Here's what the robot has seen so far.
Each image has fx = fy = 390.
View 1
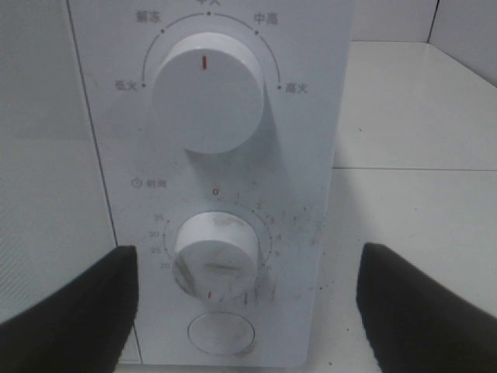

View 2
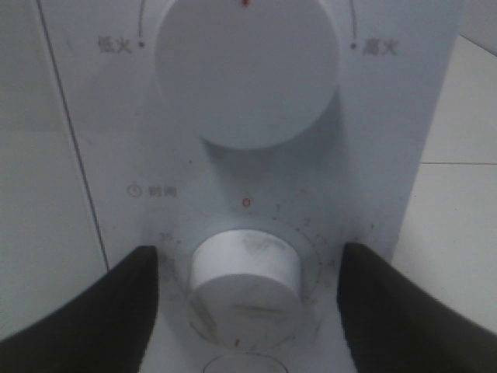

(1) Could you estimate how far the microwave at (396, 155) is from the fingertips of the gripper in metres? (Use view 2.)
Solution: 0.055 metres
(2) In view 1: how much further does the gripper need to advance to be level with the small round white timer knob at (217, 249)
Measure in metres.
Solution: 0.033 metres
